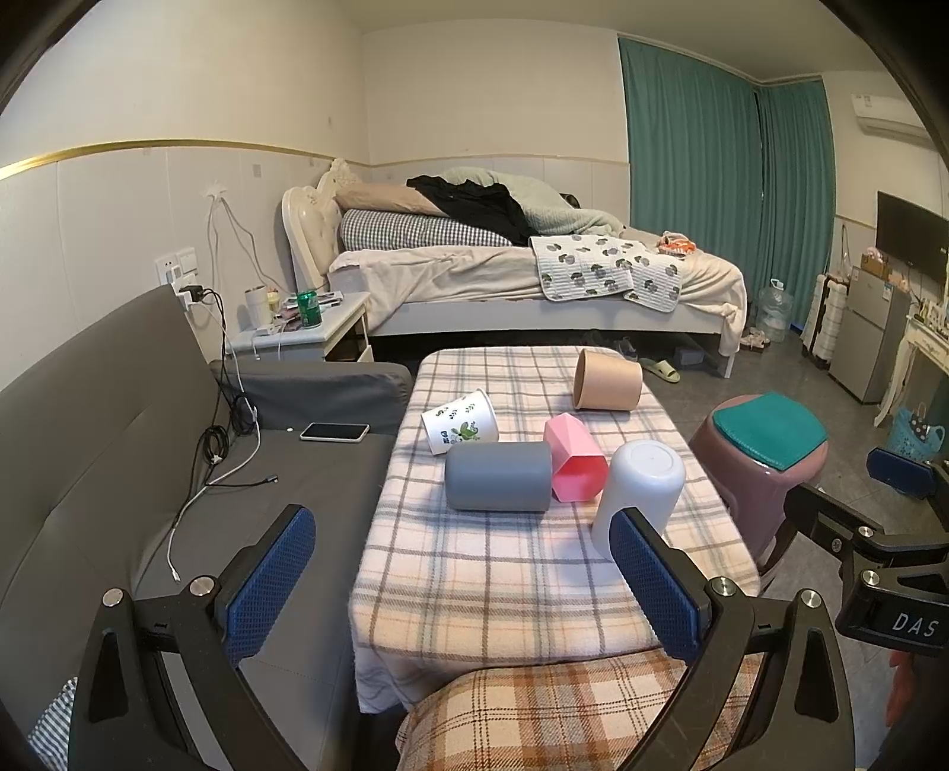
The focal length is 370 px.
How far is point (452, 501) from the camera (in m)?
0.353
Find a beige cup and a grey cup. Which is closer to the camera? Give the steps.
Beige cup: at (604, 381), depth ~ 47.4 cm
Grey cup: at (499, 475), depth ~ 33.7 cm
Comparison: 33.7 < 47.4
Closer to the camera: grey cup
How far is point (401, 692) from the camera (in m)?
0.256
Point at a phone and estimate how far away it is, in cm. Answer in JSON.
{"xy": [318, 432], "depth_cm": 84.8}
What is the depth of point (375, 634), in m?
0.255
